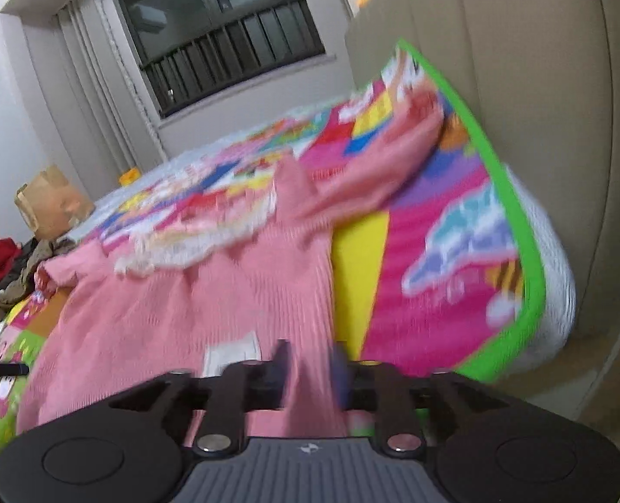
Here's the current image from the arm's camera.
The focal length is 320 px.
(1) i need the depth for the spot at pixel (x=229, y=56)
Solution: 6.8 ft
(2) Could you tell me how far apart the spot at pixel (x=82, y=175) and the spot at pixel (x=141, y=102) really are?
Solution: 2.4 ft
(3) Is the spot at pixel (x=439, y=315) at a shallower depth than the spot at pixel (x=141, y=102)? Write 1 for yes and 0 for no.
Solution: 1
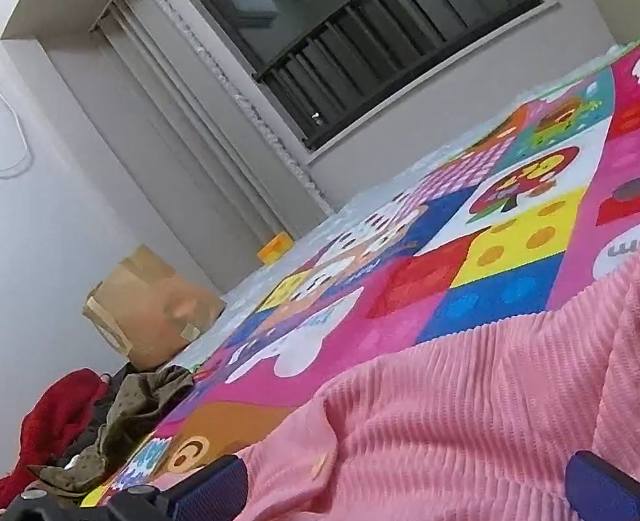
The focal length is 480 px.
(4) i need the depth for the spot at pixel (x=144, y=126)
Solution: 8.1 ft
(5) Could you tell me how far apart the spot at pixel (x=336, y=67) and the spot at pixel (x=600, y=248) really are?
Solution: 7.6 ft
(6) Is the spot at pixel (x=336, y=67) at a shallower depth than the spot at pixel (x=600, y=248)? Write 1 for yes and 0 for no.
Solution: 0
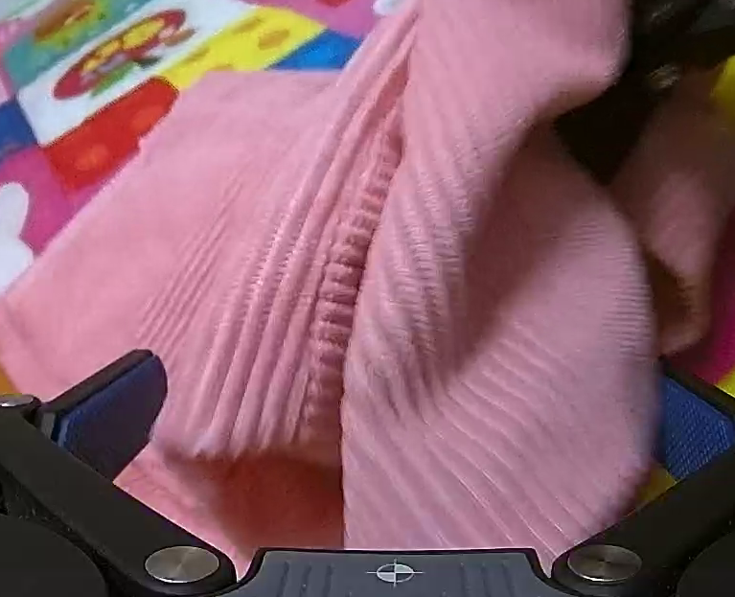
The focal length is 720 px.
(7) i need the depth for the spot at pixel (x=436, y=584)
Solution: 0.2 ft
(8) Could you tell me how far apart the spot at pixel (x=85, y=484) and the spot at pixel (x=102, y=126) really are?
Solution: 1.3 ft
(9) Is the spot at pixel (x=173, y=90) at a shallower depth than the spot at pixel (x=130, y=37)? Write 1 for yes and 0 for no.
Solution: 1
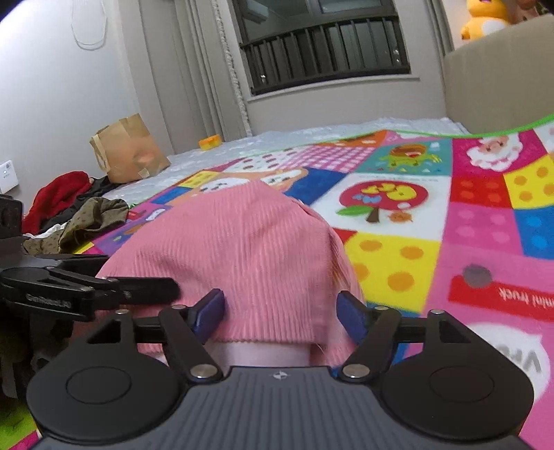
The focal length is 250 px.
(10) i need the depth for the spot at pixel (x=415, y=73)
Solution: 4.7 ft
(11) Could you tell me how far apart the spot at pixel (x=134, y=231) and the spot at pixel (x=206, y=307) really are?
Solution: 1.4 ft
(12) Is the spot at pixel (x=257, y=237) at a shallower depth than the spot at pixel (x=228, y=113)? Write 1 for yes and 0 for no.
Solution: 1
